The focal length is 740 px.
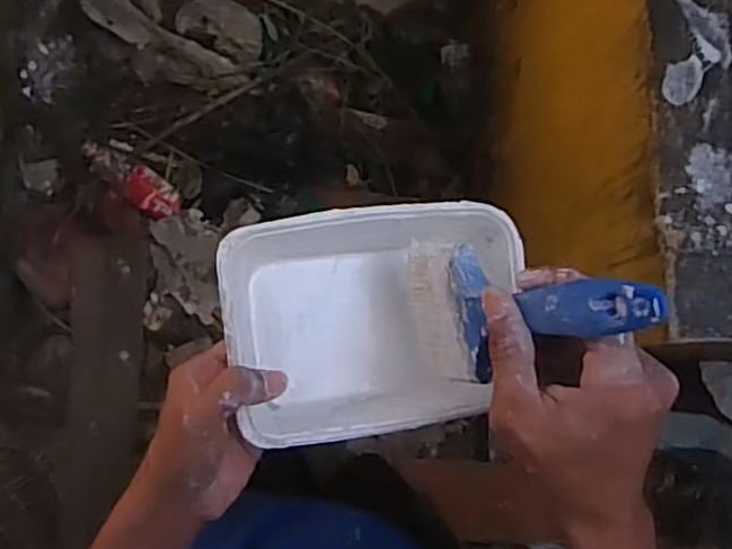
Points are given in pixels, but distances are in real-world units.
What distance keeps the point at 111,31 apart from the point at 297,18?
36.0 centimetres

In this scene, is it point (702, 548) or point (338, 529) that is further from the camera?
point (702, 548)

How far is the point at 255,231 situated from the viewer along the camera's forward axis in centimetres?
41.0

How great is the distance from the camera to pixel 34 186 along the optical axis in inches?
58.58

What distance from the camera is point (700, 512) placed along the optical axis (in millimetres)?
1405

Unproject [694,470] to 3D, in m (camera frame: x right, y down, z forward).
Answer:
(0.652, 0.390, 1.412)

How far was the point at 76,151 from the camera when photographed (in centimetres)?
143.3

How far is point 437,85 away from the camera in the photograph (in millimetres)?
1497

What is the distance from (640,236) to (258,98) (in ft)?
2.730

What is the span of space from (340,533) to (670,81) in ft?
1.754

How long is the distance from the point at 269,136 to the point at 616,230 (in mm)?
723

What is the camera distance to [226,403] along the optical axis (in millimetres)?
384

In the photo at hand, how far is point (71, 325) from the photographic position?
140.7 cm

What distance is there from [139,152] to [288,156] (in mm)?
285

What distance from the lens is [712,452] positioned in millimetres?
1398

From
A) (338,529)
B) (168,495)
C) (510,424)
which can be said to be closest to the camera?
(510,424)

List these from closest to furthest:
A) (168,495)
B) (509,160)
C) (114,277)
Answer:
(168,495) < (509,160) < (114,277)

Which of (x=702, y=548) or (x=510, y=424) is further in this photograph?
(x=702, y=548)

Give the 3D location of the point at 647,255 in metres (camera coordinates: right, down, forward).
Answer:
(0.285, -0.018, 0.741)

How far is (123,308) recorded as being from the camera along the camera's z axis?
142.6cm

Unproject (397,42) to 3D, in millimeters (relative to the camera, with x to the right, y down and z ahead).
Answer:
(62, -435, 1455)

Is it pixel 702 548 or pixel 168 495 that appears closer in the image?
pixel 168 495

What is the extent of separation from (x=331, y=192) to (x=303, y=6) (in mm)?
362
